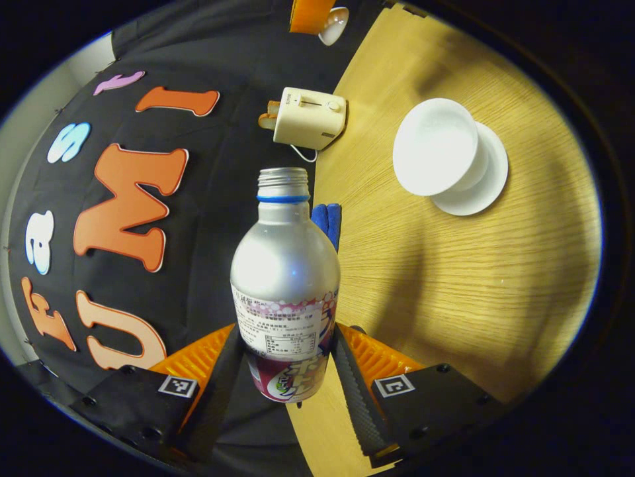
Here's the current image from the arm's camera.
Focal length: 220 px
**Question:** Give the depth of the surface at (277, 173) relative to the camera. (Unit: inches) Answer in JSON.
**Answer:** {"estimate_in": 3.8}

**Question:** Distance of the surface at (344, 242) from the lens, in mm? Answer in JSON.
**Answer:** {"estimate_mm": 360}

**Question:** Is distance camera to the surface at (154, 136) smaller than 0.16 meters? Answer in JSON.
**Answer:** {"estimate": false}

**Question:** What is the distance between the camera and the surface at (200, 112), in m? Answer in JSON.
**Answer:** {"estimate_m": 0.411}

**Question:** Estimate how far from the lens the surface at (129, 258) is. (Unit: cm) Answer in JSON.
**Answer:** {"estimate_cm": 36.1}

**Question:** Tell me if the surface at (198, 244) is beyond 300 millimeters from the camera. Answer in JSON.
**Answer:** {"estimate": true}

